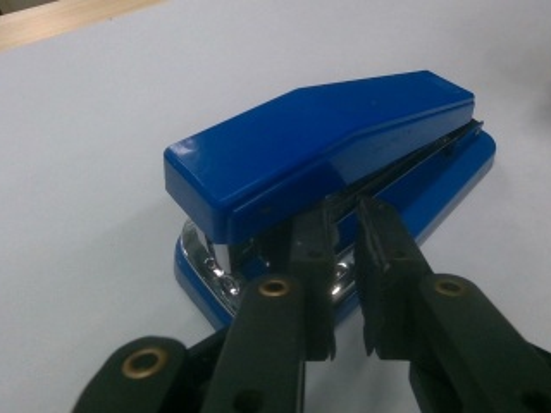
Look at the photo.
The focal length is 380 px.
Given the point at (374, 135) and the point at (283, 307), the farther one from the lens is the point at (374, 135).
The camera sees the point at (396, 302) at a depth of 7 centimeters.
From the lens, the point at (467, 205) is about 14 centimeters away.
The estimated distance from the point at (283, 307) to the point at (443, 243) is 9 centimeters.
The segment joining the point at (396, 302) and the point at (374, 135) has a length of 4 centimeters.
The picture puts the point at (97, 148) at a depth of 17 centimeters.
The camera is separated from the point at (443, 243) by 13 centimeters.
